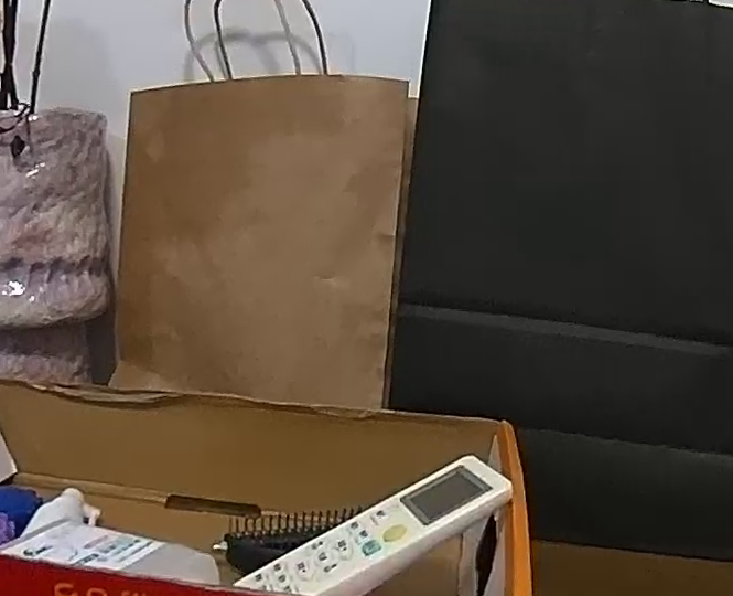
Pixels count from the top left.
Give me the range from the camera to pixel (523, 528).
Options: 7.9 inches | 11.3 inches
11.3 inches
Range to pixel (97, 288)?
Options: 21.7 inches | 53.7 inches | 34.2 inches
21.7 inches
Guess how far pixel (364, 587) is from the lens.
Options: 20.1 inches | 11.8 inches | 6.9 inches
11.8 inches
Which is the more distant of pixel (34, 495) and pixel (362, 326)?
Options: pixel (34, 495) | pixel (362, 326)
pixel (362, 326)
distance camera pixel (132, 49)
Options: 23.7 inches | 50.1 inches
23.7 inches
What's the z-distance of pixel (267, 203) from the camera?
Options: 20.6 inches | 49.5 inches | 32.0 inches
20.6 inches
